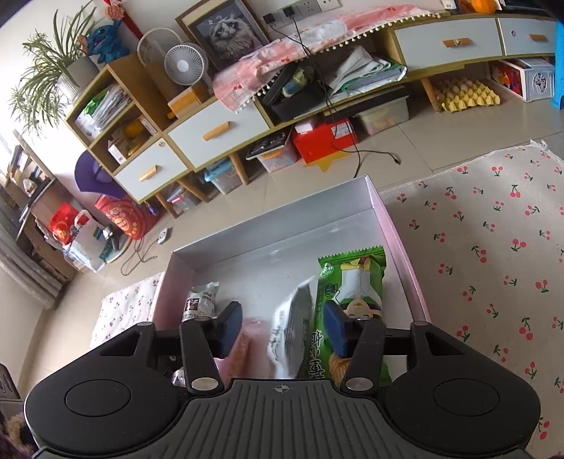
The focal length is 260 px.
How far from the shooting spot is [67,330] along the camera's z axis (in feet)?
4.34

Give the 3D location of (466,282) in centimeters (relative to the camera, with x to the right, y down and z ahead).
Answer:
(14.9, 3.1, 17.5)

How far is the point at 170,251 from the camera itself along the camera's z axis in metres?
1.11

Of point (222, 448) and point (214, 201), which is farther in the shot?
point (214, 201)

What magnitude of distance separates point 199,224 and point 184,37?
84.6 centimetres

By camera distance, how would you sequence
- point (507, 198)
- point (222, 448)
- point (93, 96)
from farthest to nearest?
1. point (93, 96)
2. point (507, 198)
3. point (222, 448)

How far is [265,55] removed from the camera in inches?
29.16

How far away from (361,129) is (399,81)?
261mm

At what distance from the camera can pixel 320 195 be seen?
260mm

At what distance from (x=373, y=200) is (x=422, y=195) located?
0.06 meters

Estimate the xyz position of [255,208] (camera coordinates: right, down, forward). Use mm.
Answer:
(-105, -134, 995)

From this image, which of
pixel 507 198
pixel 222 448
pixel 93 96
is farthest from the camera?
pixel 93 96

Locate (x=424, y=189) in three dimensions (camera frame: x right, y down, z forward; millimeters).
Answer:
(152, -58, 251)

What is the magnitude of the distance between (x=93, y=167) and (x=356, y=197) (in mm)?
1357

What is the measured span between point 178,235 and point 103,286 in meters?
0.72

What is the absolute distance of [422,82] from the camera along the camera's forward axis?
74.3 cm

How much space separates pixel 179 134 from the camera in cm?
90.8

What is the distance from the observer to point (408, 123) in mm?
871

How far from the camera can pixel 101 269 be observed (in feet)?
4.98

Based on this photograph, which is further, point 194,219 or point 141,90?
point 194,219

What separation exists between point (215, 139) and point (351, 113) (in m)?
0.52

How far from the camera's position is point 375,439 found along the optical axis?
0.125 ft

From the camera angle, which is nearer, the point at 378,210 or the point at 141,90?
the point at 378,210
